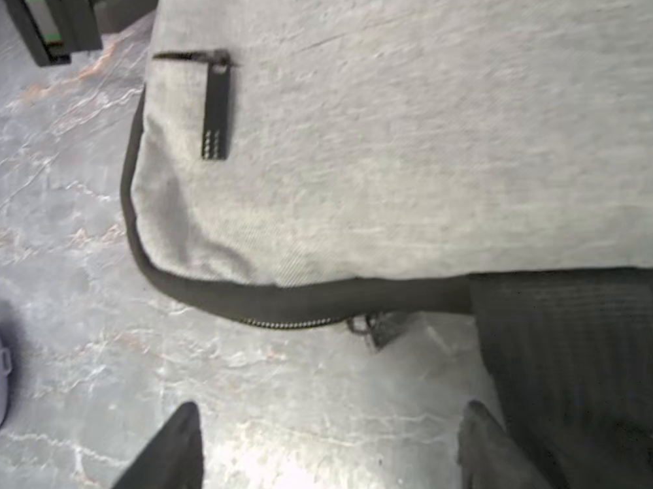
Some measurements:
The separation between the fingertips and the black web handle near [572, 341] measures 6.1 centimeters.
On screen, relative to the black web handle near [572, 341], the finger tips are lower.
